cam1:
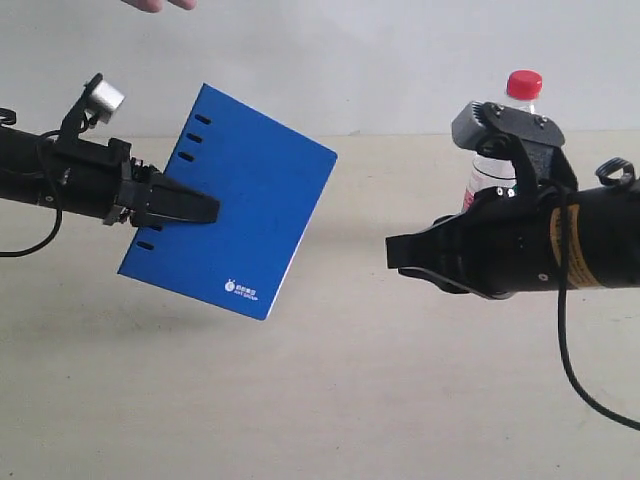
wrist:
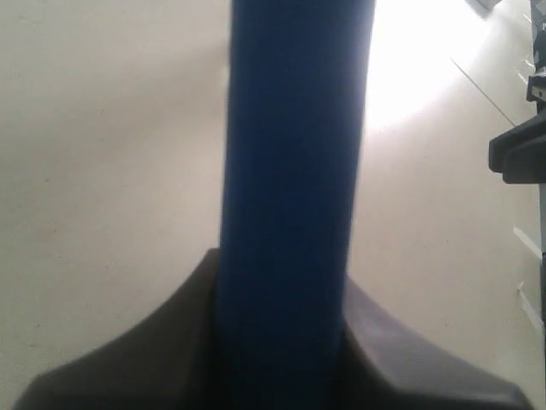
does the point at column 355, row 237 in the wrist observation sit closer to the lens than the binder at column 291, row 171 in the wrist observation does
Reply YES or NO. NO.
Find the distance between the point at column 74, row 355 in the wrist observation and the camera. 21.9 centimeters.
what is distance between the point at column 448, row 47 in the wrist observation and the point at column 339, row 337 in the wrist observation 85.8 centimeters.
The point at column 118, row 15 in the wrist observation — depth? 35.0 centimeters.
